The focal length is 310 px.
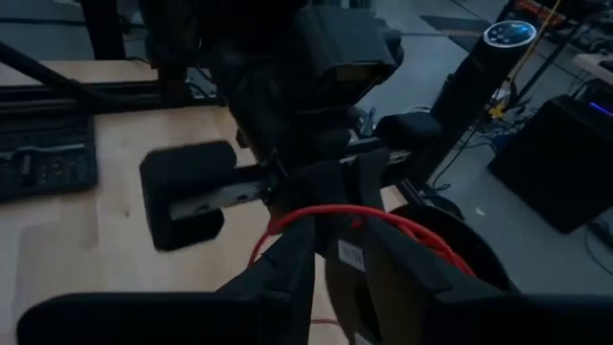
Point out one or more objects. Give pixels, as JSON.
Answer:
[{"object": "cord", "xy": [336, 210]}]

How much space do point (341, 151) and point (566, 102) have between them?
2.197m

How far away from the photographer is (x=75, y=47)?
6.627 ft

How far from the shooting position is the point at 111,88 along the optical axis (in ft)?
1.987

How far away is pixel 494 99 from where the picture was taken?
2.418 m

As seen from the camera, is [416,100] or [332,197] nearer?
[332,197]

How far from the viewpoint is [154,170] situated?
13.2 centimetres

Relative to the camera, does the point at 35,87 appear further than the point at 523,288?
No

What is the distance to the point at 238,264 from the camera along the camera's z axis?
450 mm

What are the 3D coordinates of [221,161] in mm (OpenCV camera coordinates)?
(-41, -6, 144)

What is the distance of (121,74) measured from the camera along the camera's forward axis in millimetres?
664

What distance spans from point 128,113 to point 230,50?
496 mm

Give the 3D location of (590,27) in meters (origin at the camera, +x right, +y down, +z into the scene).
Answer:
(1.906, -0.997, 2.096)

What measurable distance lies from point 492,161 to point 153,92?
2.149 metres

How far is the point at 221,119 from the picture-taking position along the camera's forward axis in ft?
2.133

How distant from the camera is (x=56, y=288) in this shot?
0.374 m

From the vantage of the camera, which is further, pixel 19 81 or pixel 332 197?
pixel 19 81

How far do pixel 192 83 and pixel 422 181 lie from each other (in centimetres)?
94.4
